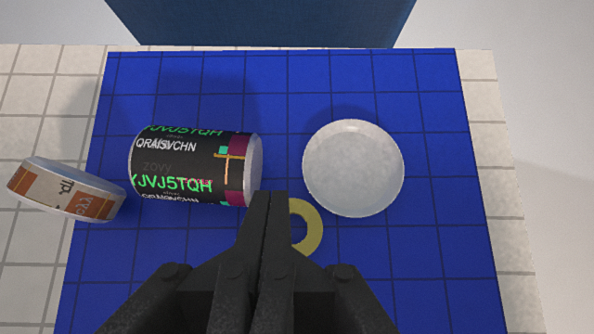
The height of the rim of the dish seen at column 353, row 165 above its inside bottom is 1.4 centimetres.
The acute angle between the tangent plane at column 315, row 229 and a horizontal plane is 0°.
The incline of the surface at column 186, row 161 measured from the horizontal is 10°.
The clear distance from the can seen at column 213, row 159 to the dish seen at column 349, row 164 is 4.5 centimetres.
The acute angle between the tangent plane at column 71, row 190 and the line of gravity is 51°.
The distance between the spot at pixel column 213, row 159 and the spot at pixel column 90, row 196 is 11.2 centimetres.
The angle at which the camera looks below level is 75°.
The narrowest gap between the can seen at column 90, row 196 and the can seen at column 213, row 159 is 1.9 centimetres.
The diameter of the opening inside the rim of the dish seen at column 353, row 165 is 10.8 centimetres.
